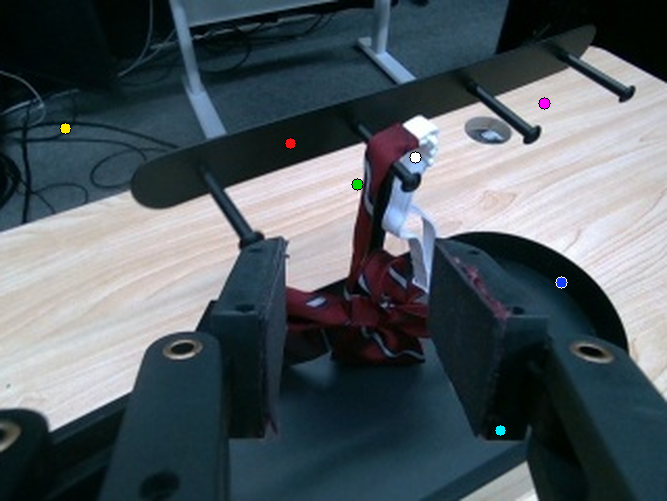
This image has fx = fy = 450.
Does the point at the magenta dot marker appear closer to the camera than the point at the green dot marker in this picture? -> no
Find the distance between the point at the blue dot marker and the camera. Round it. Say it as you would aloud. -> thirty-six centimetres
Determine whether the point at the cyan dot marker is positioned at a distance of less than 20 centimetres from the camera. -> yes
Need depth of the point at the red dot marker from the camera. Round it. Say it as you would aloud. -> eighteen centimetres
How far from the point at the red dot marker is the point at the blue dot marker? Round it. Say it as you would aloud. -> twenty-seven centimetres
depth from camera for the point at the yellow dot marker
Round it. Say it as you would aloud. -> one hundred fifty-two centimetres
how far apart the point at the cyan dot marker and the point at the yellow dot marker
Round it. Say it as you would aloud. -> one hundred seventy-nine centimetres
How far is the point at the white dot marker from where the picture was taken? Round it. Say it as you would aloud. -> eighteen centimetres
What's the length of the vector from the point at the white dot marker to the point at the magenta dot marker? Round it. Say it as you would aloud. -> forty-three centimetres
